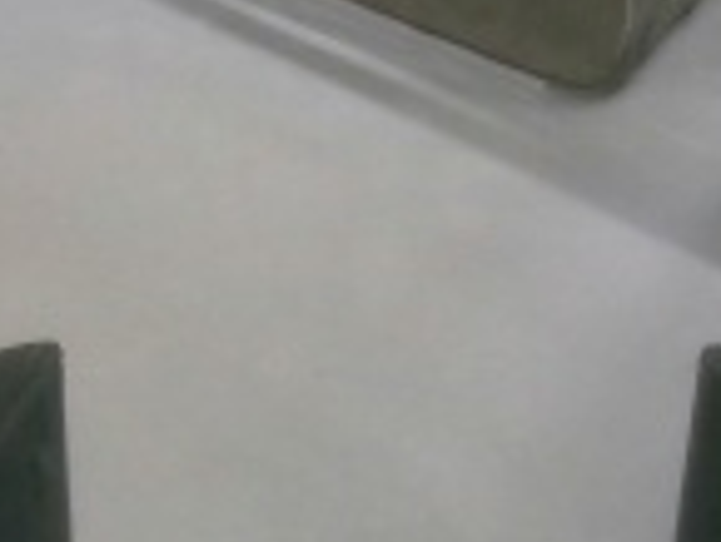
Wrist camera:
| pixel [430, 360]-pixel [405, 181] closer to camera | Pixel [430, 360] |
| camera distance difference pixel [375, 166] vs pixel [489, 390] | 3.9 centimetres |
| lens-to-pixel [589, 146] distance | 23.4 centimetres |
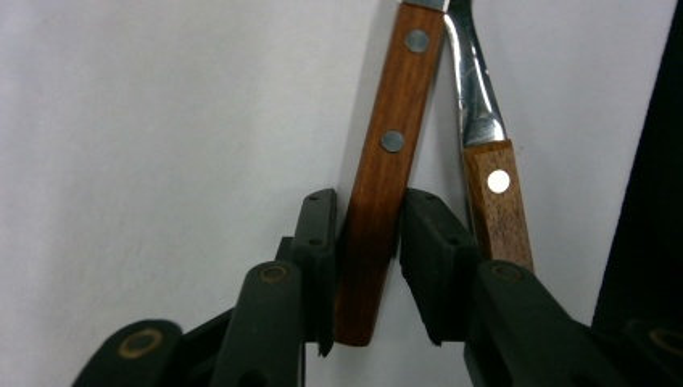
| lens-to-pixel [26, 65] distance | 10.8 centimetres |
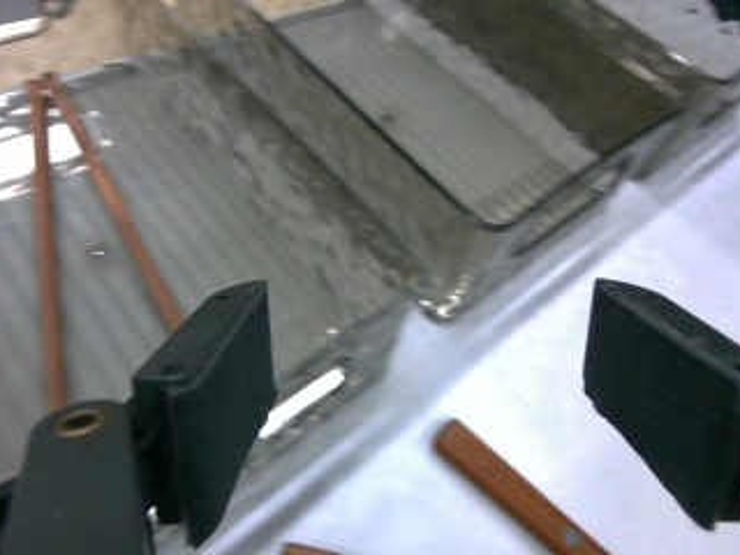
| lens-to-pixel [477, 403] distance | 22.4 centimetres |
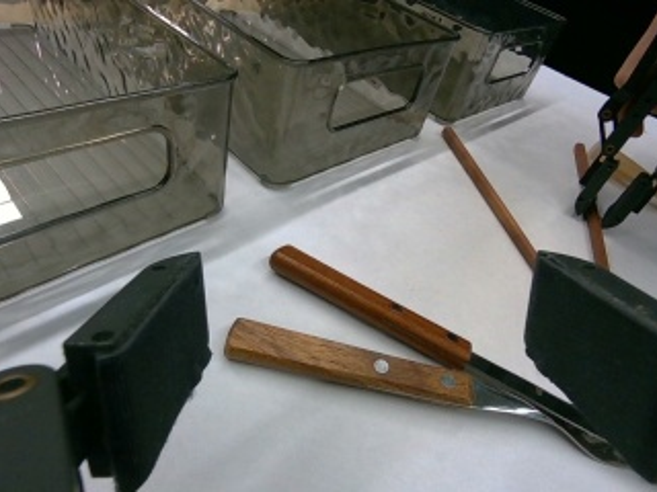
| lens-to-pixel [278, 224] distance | 24.0 centimetres |
